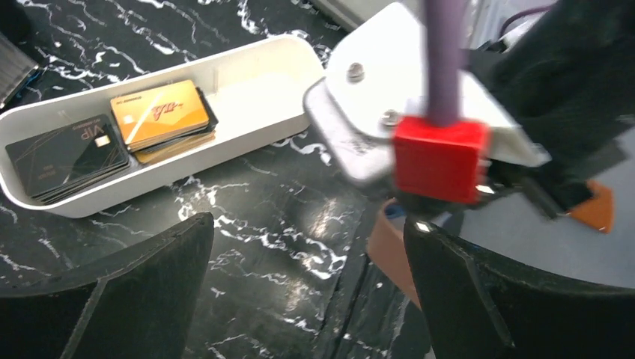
(1) Should someone who says the black card at [73, 153] appears right of the gripper in the wrist camera view be corrected?
Solution: Yes
(2) Of the two upright gridlines in a rule-of-thirds overlay, which one, left or right, is closer to the black card at [73, 153]?
Solution: Left
